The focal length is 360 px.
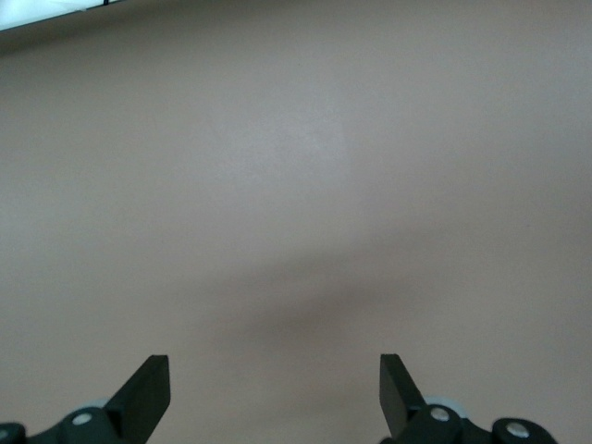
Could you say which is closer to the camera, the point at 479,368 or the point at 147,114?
the point at 147,114

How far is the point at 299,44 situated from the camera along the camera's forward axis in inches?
21.18

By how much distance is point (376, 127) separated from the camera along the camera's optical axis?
0.550m

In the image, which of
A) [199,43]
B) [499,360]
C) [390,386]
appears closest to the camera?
[390,386]

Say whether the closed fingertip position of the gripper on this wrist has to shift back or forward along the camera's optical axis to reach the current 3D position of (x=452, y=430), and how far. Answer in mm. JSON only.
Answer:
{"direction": "back", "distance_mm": 67}

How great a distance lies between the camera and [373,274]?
22.55 inches

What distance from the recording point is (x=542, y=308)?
579 mm

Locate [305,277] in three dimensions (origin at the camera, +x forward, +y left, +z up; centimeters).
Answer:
(57.4, -1.1, -8.3)

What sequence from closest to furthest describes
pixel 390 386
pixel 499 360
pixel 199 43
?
pixel 390 386 → pixel 199 43 → pixel 499 360

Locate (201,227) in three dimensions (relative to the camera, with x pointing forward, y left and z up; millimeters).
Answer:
(565, 154, -2)

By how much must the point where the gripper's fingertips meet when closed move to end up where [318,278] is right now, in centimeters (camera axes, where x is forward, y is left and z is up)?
(41.0, -4.2, -2.2)

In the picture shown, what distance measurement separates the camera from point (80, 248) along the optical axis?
1.862 ft

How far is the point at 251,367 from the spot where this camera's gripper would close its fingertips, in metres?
0.461

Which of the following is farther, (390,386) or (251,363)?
(251,363)

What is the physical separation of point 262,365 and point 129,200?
0.341 m

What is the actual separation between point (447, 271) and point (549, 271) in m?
0.167

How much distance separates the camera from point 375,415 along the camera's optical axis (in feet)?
1.946

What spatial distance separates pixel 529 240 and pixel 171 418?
0.654 meters

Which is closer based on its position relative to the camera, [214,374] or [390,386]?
[390,386]

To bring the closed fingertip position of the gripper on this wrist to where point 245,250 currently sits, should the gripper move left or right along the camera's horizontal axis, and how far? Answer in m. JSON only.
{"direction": "left", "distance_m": 0.074}

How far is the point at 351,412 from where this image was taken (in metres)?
0.594

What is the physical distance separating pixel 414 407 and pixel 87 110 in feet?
2.008

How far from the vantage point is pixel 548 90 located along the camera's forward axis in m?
0.545

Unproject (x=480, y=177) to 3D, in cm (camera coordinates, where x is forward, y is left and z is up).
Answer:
(55.8, -28.4, 7.7)

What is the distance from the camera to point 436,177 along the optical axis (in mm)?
558

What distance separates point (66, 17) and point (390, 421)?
0.676 metres

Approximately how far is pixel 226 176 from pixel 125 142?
0.164m
